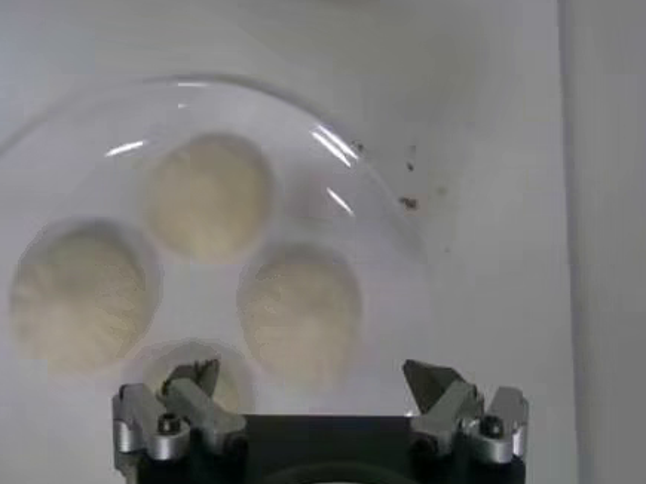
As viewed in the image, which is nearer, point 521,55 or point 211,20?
point 211,20

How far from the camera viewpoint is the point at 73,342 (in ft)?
0.938

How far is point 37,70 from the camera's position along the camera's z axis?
0.319 meters

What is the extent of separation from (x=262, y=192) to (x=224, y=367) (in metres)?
0.122

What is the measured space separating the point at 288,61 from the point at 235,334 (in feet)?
0.682

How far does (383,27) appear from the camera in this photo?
0.401m

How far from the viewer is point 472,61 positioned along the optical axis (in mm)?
420

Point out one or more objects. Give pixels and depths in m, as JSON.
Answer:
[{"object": "buns", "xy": [208, 198], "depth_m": 0.330}]

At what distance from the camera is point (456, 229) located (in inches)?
15.24

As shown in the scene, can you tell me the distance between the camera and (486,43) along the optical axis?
1.400 feet

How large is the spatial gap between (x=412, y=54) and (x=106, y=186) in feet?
0.856

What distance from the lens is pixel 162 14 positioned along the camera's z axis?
1.152ft

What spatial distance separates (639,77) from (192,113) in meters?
0.371

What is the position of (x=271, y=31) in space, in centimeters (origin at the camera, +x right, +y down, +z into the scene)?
(-4.0, -16.0, 37.2)

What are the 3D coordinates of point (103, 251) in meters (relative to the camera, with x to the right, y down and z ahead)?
(-0.142, 0.006, 0.303)

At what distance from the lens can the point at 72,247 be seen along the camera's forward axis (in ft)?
0.973

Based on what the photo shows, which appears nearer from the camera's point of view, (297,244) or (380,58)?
(297,244)

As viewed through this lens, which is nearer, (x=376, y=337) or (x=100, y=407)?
(x=100, y=407)
